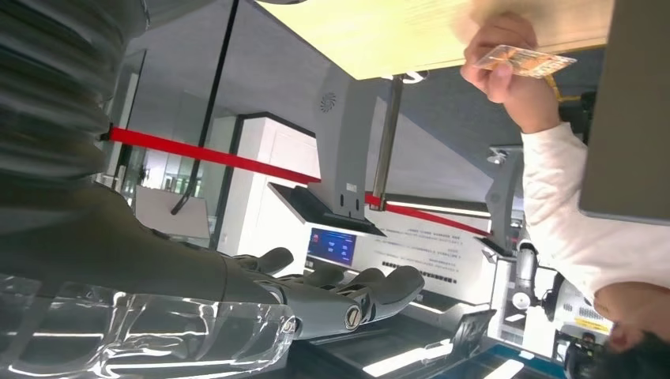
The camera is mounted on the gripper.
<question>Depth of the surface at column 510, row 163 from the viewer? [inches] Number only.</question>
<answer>136.1</answer>
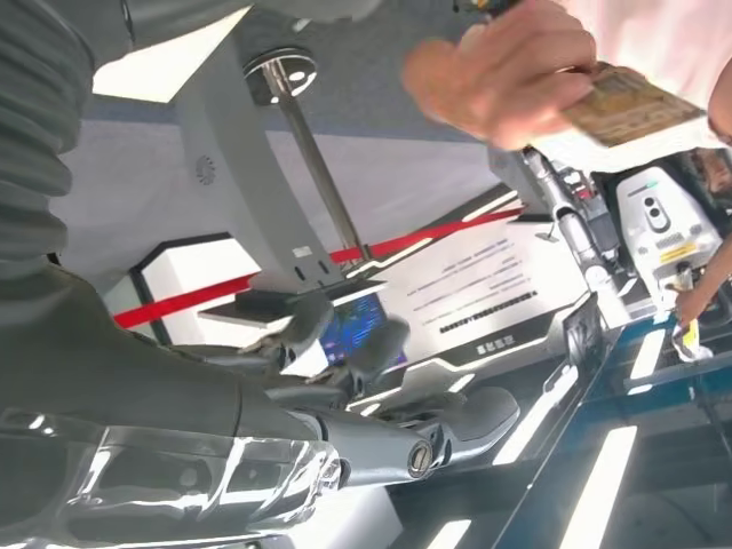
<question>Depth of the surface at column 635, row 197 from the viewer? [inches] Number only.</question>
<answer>65.4</answer>
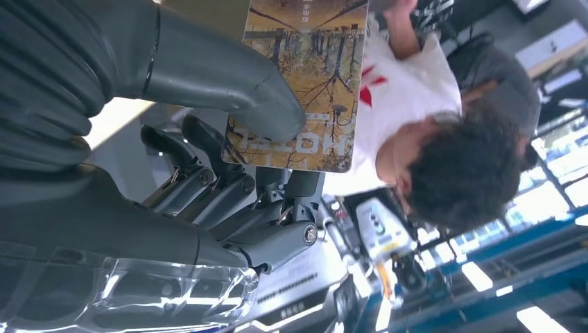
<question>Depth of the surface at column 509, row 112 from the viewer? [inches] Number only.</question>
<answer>70.6</answer>
